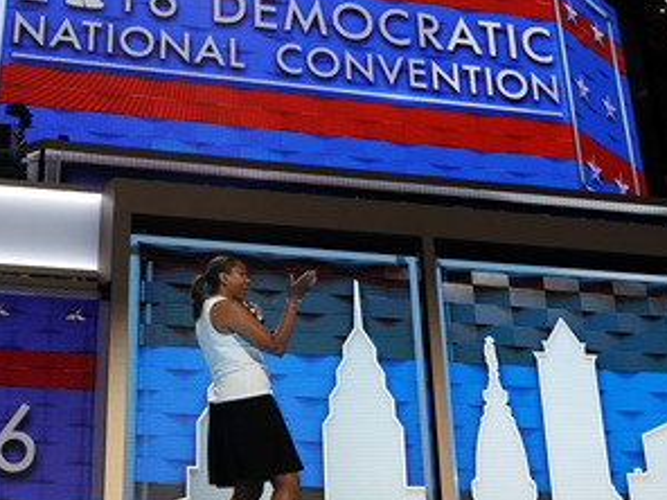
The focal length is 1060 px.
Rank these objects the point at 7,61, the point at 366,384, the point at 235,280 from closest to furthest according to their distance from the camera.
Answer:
the point at 235,280 → the point at 366,384 → the point at 7,61

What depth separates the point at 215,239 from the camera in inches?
200

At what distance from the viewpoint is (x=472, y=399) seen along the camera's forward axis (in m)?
5.26

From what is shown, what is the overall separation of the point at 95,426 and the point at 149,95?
4856 mm

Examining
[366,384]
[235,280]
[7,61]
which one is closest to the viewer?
[235,280]

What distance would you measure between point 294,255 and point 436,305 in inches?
29.0

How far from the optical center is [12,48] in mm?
8690

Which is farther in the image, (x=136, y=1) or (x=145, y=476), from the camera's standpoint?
(x=136, y=1)

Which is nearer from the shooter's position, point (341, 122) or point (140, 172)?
point (140, 172)

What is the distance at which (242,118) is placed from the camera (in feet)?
30.4

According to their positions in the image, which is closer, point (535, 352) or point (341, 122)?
point (535, 352)

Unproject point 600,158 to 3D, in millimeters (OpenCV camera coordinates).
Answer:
(2643, -914, 10836)

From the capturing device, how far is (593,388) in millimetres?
5529

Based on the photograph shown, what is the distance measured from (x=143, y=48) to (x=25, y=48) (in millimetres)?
1024

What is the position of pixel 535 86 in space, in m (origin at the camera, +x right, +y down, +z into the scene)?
(1.93, -1.58, 10.41)

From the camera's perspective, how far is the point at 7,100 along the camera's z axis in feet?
27.7

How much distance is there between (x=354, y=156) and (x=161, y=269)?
472 centimetres

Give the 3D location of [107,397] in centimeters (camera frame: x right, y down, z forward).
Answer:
(-99, 65, 457)

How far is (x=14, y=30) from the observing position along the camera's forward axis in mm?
8740

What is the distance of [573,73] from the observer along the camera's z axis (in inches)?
429

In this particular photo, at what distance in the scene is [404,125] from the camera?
32.1 ft

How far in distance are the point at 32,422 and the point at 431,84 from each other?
6.27m

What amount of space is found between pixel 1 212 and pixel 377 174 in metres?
2.18
